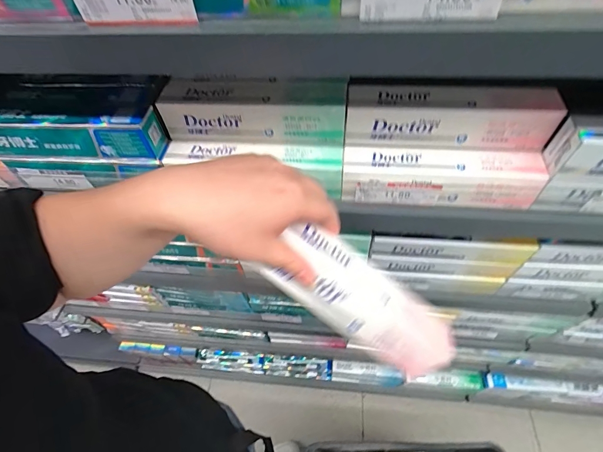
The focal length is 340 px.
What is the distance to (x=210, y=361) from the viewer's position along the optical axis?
45.54 inches

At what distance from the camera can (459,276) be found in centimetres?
58.3

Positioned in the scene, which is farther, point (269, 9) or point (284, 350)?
point (284, 350)

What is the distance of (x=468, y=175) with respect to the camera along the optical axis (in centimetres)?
39.8

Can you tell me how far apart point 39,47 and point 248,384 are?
4.021 ft

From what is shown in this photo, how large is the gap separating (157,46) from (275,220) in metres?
0.178

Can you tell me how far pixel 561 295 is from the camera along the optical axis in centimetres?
59.0

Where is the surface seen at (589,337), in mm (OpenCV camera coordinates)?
(630, 243, 745)

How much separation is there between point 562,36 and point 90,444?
1.784ft

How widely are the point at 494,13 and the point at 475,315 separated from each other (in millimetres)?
654

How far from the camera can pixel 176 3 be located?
0.905 feet

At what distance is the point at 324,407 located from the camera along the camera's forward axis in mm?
1276

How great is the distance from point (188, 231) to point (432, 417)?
4.274 ft

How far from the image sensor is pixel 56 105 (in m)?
0.439

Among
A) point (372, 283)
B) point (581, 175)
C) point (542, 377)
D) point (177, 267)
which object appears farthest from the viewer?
point (542, 377)

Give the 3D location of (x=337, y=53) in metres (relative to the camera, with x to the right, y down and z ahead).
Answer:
(0.030, -0.141, 0.280)

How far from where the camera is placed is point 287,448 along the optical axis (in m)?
1.139

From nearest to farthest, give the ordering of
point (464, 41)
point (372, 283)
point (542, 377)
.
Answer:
1. point (464, 41)
2. point (372, 283)
3. point (542, 377)

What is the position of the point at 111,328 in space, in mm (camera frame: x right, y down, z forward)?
(-606, 328, 1091)

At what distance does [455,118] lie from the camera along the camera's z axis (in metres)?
0.384

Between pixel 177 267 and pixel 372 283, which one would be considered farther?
pixel 177 267

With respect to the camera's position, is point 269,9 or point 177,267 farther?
point 177,267

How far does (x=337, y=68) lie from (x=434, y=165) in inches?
7.02
